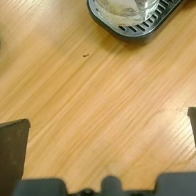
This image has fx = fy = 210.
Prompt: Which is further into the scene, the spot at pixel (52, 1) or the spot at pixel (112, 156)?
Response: spot at pixel (52, 1)

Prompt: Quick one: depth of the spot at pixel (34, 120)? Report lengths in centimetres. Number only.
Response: 22.4

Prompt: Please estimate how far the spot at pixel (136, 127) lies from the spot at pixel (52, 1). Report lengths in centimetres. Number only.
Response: 17.9

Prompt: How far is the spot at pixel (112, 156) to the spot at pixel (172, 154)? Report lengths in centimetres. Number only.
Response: 6.1

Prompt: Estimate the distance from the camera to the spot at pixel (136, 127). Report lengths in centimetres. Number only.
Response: 21.1

